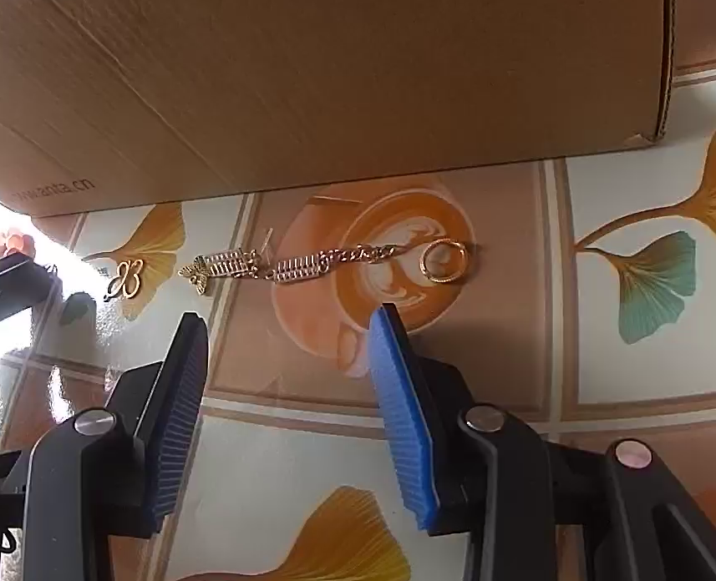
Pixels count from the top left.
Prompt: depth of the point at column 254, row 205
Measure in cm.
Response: The depth is 17.5cm.

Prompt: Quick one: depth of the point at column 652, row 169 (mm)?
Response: Approximately 122mm.

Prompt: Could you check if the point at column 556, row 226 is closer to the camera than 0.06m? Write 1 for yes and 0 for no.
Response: 0

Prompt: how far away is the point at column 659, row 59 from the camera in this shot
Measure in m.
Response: Roughly 0.096m.

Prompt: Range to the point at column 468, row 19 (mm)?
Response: Close to 95mm.

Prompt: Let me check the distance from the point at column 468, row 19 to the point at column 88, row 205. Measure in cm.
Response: Roughly 18.6cm.

